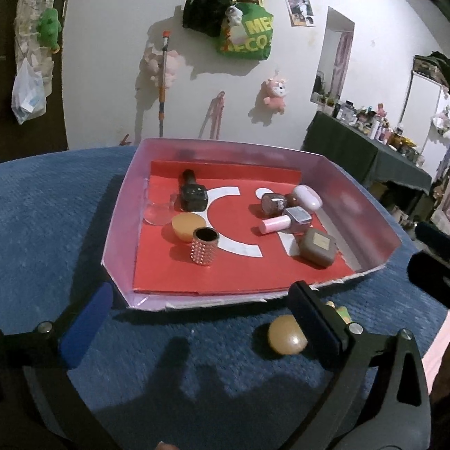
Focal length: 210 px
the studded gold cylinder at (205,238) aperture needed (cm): 2.4
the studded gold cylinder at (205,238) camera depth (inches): 8.4
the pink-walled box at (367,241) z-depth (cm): 23.7
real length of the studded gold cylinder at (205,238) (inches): 1.5
